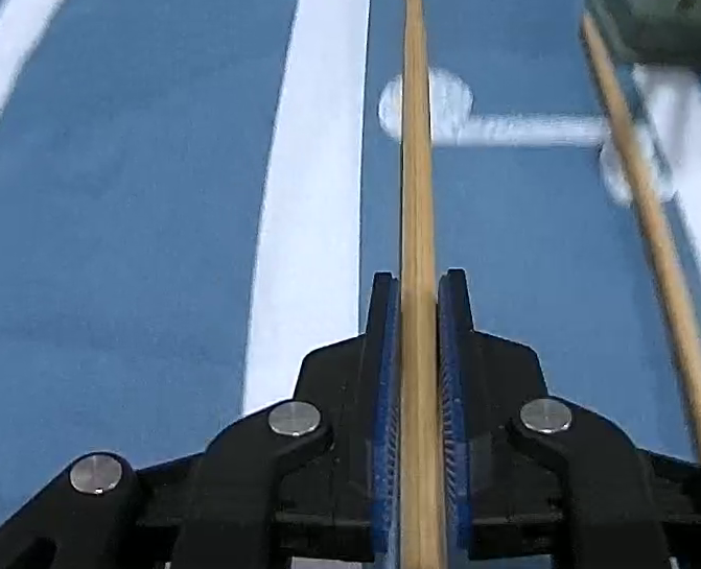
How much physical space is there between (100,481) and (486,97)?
0.184m

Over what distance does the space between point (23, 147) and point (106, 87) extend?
3.7cm

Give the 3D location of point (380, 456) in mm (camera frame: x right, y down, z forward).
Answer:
(3, 21, 77)

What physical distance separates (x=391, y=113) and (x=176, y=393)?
0.371ft

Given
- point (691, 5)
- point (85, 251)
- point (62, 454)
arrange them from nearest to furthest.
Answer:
point (62, 454), point (85, 251), point (691, 5)

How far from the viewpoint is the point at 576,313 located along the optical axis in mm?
173

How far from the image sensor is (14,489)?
0.143m

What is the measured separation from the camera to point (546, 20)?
0.768 feet

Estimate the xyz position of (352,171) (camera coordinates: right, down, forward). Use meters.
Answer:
(0.001, -0.034, 0.195)

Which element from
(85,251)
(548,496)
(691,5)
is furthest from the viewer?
(691,5)

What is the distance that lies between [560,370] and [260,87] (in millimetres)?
133

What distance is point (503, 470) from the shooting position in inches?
2.86

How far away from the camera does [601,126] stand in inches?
8.14

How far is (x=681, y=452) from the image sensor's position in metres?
0.152

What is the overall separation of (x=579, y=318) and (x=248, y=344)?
9.0 cm

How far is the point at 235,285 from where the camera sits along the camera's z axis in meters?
0.175

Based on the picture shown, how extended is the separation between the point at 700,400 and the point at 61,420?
0.546 feet

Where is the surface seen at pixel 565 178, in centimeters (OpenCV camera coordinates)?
(6.8, -3.3, 19.5)

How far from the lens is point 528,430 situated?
75mm

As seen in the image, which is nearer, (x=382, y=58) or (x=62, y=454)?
(x=62, y=454)

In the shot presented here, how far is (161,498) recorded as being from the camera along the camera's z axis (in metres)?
0.074

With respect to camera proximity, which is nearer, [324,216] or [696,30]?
[324,216]

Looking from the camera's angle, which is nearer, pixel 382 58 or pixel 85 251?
pixel 85 251
